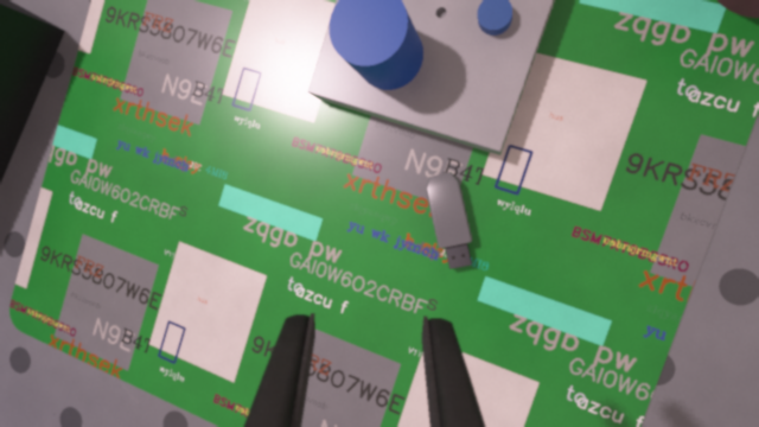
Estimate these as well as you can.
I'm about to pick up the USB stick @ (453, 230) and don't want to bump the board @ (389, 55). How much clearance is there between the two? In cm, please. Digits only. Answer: 1.7
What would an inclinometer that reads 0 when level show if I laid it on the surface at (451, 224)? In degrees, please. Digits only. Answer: 0
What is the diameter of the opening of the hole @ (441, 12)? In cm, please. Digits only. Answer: 0.6
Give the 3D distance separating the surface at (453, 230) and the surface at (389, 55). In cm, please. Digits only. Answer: 9.7
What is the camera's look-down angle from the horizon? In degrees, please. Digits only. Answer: 76
